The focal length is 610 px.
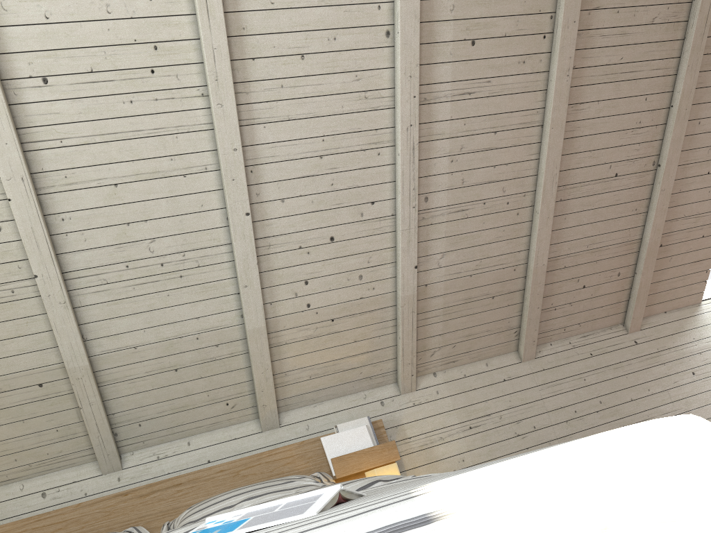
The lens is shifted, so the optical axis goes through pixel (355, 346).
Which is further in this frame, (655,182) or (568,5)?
(655,182)

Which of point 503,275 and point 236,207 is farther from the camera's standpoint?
point 503,275

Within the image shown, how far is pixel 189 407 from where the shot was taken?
2281 mm

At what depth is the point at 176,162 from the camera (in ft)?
6.09

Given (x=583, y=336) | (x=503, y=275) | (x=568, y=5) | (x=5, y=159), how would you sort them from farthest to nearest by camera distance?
(x=583, y=336), (x=503, y=275), (x=568, y=5), (x=5, y=159)

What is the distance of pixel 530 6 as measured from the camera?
2.03 metres

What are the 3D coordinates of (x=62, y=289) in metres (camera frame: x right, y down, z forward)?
(-0.90, -0.17, 1.87)

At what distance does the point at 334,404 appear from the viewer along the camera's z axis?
2508 millimetres

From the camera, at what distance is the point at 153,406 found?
223 centimetres

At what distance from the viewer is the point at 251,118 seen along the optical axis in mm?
1876

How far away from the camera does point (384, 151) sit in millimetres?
2084

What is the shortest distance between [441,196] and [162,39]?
1.06 metres

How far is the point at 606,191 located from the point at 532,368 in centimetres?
82

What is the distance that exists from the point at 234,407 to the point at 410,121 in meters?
1.22

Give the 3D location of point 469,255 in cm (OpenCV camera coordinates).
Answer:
(45, -36, 242)

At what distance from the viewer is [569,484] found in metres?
0.57

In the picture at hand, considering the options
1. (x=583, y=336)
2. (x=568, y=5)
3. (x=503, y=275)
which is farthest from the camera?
(x=583, y=336)

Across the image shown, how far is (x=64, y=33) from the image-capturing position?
1604 mm

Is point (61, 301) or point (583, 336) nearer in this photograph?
point (61, 301)

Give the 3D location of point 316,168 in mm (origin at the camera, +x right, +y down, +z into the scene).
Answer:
(-128, -588, 2028)

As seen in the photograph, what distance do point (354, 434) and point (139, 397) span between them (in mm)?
800

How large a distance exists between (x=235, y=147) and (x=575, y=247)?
4.96 ft

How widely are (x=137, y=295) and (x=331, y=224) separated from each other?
697 mm
